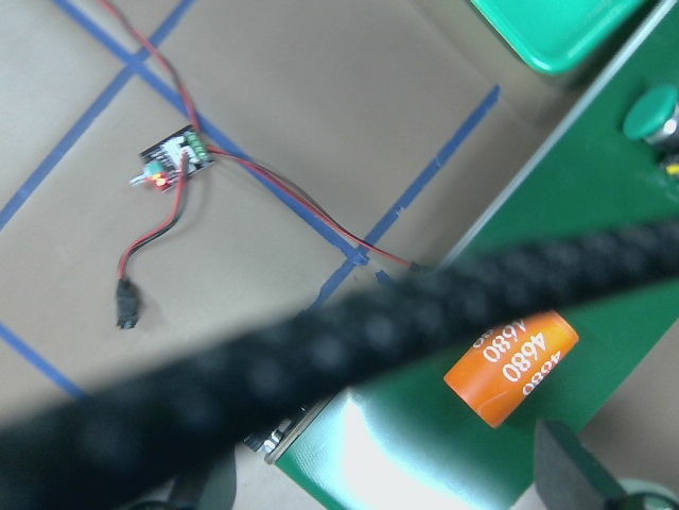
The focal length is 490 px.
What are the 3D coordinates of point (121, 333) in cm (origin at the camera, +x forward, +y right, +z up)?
(41.0, -18.4, -6.3)

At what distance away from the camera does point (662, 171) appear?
34.0 cm

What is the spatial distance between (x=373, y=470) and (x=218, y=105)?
12.04 inches

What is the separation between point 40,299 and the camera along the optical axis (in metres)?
0.41

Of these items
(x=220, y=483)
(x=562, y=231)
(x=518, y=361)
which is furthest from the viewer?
(x=562, y=231)

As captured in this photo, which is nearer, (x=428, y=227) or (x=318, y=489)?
(x=318, y=489)

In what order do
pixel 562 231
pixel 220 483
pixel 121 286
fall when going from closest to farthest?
pixel 220 483 → pixel 562 231 → pixel 121 286

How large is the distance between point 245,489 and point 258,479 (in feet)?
0.04

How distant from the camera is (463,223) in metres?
0.41

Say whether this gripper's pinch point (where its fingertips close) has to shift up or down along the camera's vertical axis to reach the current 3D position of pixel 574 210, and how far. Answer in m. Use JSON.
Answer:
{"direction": "up", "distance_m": 0.089}

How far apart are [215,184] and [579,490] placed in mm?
352

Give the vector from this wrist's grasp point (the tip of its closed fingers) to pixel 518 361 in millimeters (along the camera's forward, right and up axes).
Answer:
(150, 98, -9)

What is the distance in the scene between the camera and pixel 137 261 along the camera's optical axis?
0.41m

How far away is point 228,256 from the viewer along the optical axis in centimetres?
40.9

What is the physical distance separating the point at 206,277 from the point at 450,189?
216 mm

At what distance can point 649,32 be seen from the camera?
1.133 feet

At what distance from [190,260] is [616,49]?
39.5cm

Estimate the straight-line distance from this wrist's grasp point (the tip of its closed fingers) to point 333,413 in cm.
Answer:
18.8

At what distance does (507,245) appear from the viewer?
1.111 feet

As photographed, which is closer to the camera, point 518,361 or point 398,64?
point 518,361

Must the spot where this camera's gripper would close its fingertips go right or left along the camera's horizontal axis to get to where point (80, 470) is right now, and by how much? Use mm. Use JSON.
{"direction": "left", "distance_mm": 124}

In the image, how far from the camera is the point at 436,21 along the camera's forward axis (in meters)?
0.41

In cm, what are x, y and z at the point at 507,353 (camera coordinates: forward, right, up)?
(31.1, 10.4, -6.1)

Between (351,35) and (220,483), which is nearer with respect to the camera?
(220,483)

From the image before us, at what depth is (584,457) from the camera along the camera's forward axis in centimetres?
12.0

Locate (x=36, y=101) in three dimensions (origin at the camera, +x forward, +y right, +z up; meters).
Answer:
(0.401, -0.250, 0.127)

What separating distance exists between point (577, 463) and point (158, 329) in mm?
360
